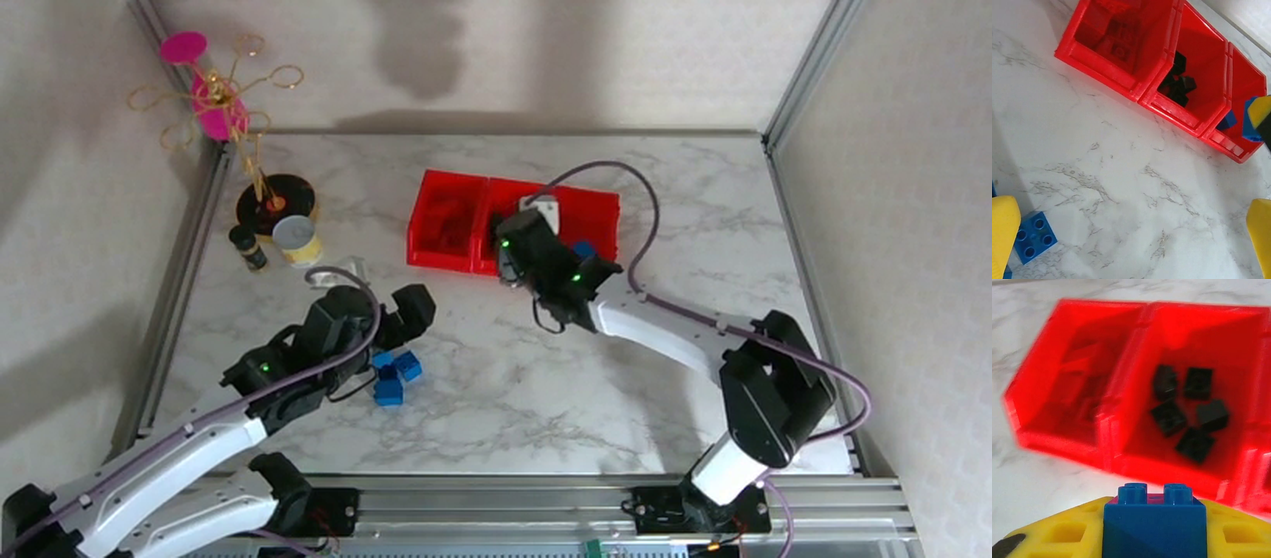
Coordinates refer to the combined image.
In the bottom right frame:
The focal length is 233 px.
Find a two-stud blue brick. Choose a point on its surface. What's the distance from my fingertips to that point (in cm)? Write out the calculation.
Where the fingertips would meet: at (1155, 511), depth ≈ 9.3 cm
Two-stud blue brick: at (1155, 518), depth ≈ 6.6 cm
Ahead = object depth − fingertip depth = 6.6 − 9.3 = -2.7 cm
Right of the fingertips ≈ 0.0 cm
Down from the fingertips ≈ -0.9 cm
Straight-line distance = √(ahead² + right² + down²) = √((-2.7)² + 0.0² + (-0.9)²) = 2.8 cm
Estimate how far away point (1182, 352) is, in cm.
28.8
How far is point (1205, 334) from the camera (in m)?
0.251
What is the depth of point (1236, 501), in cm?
18.5
